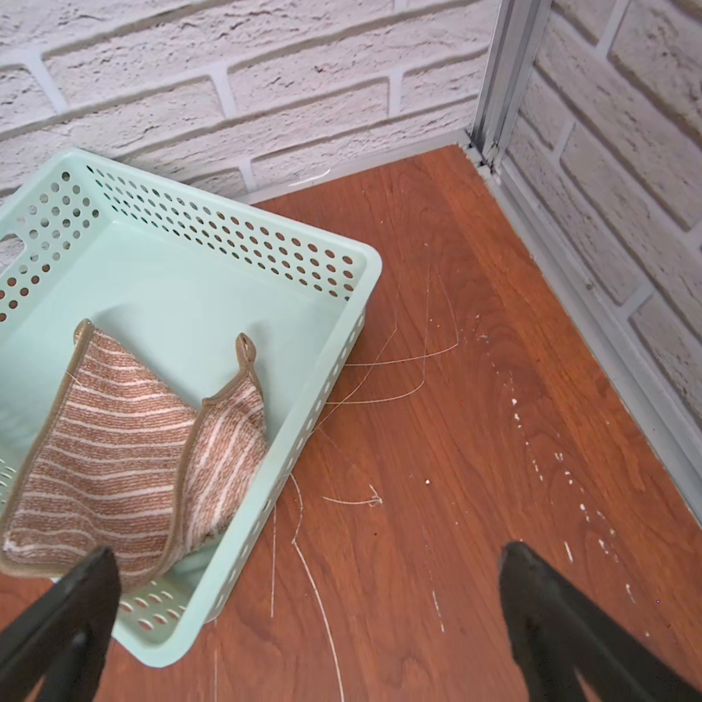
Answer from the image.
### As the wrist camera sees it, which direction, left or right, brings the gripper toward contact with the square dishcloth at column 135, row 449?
left

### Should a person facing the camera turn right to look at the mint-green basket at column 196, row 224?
yes

